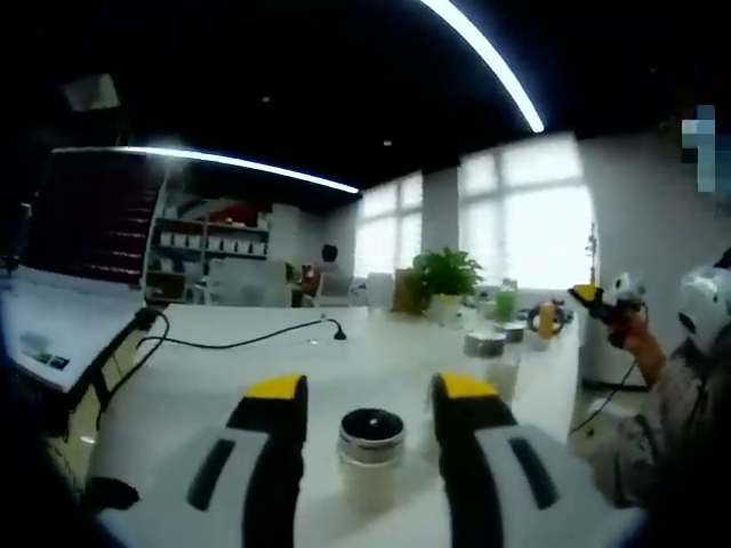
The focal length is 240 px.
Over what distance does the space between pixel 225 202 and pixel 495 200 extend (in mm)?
5222

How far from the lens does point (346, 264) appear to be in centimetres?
509.8

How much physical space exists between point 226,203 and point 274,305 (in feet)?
14.391

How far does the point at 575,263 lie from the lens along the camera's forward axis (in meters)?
1.719

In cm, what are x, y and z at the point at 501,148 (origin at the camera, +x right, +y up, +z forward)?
(164.2, 153.2, 240.3)

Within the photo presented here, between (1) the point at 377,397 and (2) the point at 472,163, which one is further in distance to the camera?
(2) the point at 472,163

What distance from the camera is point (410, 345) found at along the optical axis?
651 millimetres

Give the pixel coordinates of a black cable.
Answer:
[246, 341]

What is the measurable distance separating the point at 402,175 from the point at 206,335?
3.970 m

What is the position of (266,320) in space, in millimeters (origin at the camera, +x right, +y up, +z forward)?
(-391, -186, 810)

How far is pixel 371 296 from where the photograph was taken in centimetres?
124.7

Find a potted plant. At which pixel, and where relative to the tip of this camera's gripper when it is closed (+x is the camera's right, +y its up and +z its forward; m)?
(443, 277), offset (0.349, 0.012, 0.993)

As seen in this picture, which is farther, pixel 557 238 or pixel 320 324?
pixel 557 238

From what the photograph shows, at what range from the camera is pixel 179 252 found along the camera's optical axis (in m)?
3.786

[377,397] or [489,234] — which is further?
[489,234]

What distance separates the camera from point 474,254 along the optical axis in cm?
275.0

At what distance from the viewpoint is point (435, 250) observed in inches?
128.17

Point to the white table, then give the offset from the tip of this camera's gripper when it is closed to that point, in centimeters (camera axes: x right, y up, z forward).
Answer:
[377, 365], offset (1.4, -15.0, 34.7)

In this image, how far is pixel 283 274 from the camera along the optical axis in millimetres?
1524

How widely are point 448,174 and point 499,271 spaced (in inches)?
62.80
